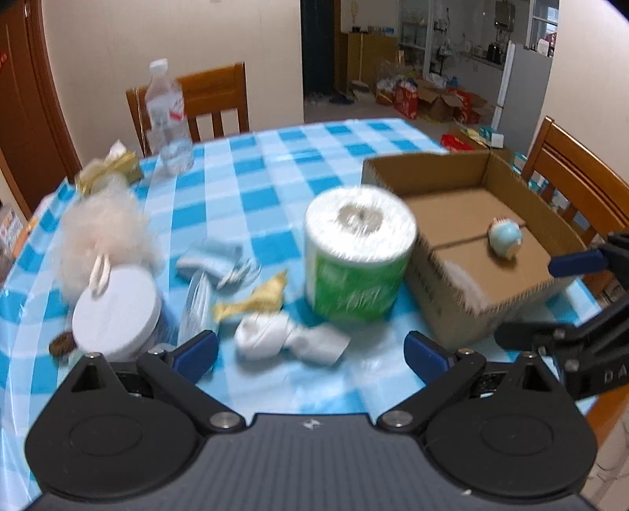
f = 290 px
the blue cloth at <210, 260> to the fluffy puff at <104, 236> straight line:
5.0 inches
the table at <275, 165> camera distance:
20.2 inches
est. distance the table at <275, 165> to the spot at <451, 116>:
126.7 inches
